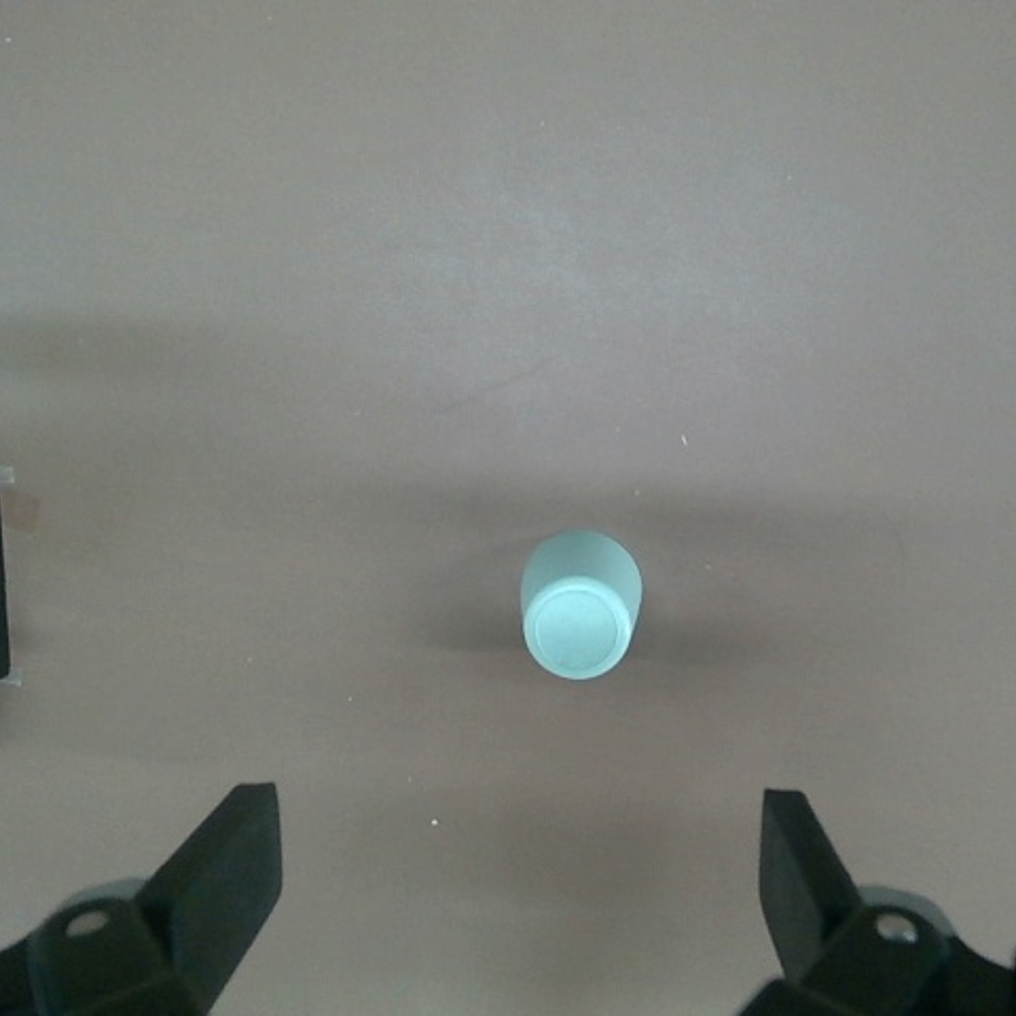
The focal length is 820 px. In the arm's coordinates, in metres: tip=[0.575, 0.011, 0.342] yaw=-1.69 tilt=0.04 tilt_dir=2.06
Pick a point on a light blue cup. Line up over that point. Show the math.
Light blue cup: pixel (581, 581)
Going straight down, the gripper lands at: (576, 533)
Error right in the image ≈ 0.005 m
Error up in the image ≈ -0.014 m
Image right, in the arm's axes = (cos(yaw), sin(yaw)) = (cos(-1.69), sin(-1.69)) = (-0.119, -0.993)
Image up, in the arm's axes = (-sin(yaw), cos(yaw)) = (0.993, -0.119)
Move = error right · image right + error up · image up = 0.005 · (-0.119, -0.993) + (-0.014) · (0.993, -0.119) = (-0.014, -0.003) m
Goal = tip + move = (0.575, 0.011) + (-0.014, -0.003) = (0.561, 0.008) m
Length of the move = √((-0.014)² + (-0.003)²) = 0.014 m
Lined up before the move (within 0.02 m)? 0.014 < 0.02, so yes
